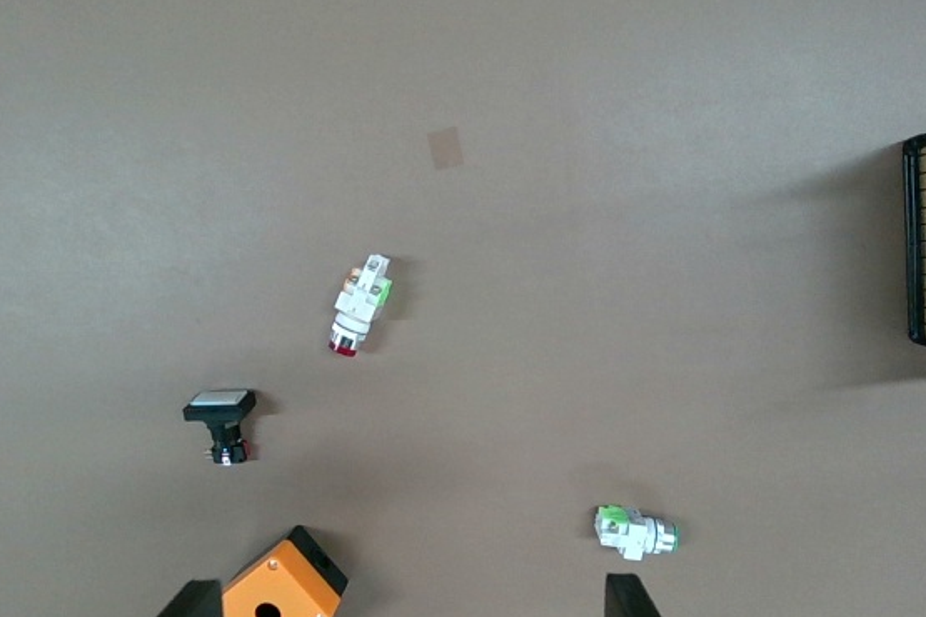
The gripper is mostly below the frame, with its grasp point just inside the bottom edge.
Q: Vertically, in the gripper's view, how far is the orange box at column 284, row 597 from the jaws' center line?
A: You need 16.7 centimeters down.
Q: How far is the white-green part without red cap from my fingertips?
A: I estimate 38.5 centimeters.
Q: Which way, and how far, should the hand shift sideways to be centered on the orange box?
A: 12.9 centimeters left, more or less.
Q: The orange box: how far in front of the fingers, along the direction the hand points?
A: About 33.5 centimeters along the axis.
